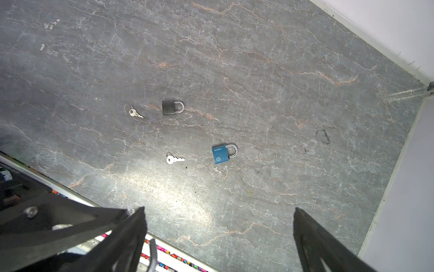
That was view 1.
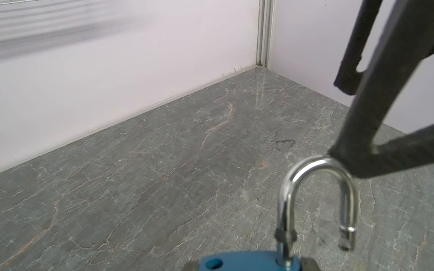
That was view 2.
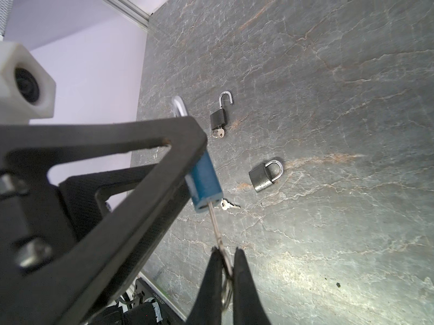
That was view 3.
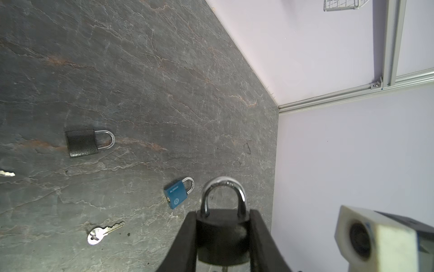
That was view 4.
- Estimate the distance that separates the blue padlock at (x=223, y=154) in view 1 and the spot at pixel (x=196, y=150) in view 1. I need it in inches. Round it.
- Measured in 3D, the distance from the blue padlock at (x=223, y=154) in view 1 to the spot at pixel (x=196, y=150) in view 1 is 3 in.
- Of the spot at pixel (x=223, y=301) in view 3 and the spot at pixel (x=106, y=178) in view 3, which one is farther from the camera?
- As for the spot at pixel (x=106, y=178) in view 3 and the spot at pixel (x=223, y=301) in view 3, the farther away is the spot at pixel (x=106, y=178) in view 3.
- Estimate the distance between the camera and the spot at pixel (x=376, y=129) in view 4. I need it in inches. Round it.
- The spot at pixel (x=376, y=129) in view 4 appears at a camera distance of 22 in.
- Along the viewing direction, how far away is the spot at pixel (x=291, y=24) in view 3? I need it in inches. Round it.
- Along the camera's viewing axis, the spot at pixel (x=291, y=24) in view 3 is 10 in out.
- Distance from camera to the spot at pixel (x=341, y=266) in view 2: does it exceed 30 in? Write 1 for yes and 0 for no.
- 0
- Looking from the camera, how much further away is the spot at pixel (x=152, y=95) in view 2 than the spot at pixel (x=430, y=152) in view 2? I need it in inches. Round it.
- The depth of the spot at pixel (x=152, y=95) in view 2 minus the depth of the spot at pixel (x=430, y=152) in view 2 comes out to 23 in.
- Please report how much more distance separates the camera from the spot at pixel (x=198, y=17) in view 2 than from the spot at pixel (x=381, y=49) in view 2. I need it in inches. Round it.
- The distance from the camera to the spot at pixel (x=198, y=17) in view 2 exceeds that to the spot at pixel (x=381, y=49) in view 2 by 23 in.
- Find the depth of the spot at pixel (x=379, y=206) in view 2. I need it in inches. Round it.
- The spot at pixel (x=379, y=206) in view 2 has a depth from the camera of 15 in.
